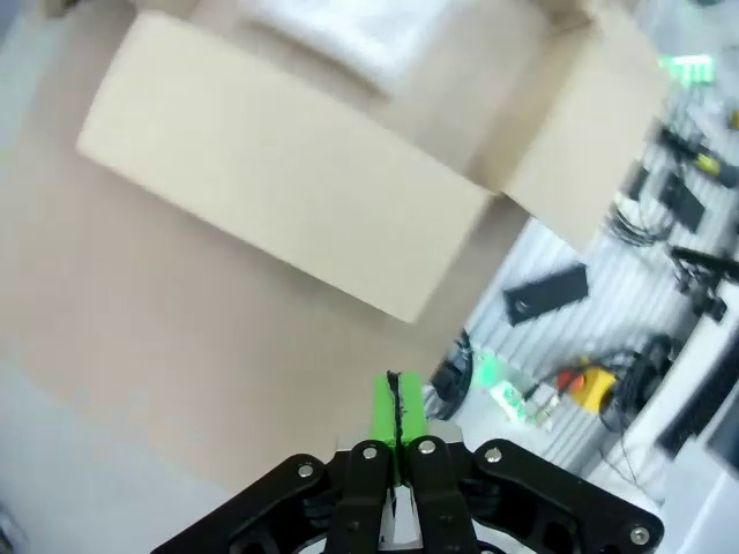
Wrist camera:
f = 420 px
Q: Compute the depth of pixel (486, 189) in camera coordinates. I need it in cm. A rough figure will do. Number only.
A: 35
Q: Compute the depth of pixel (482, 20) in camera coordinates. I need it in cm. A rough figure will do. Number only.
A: 38
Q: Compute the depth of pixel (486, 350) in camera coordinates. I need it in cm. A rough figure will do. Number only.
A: 64
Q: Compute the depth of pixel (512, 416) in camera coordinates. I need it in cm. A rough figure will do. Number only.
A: 57
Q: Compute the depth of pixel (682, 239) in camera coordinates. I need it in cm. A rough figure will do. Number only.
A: 64
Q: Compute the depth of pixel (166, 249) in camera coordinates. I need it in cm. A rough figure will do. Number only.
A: 41
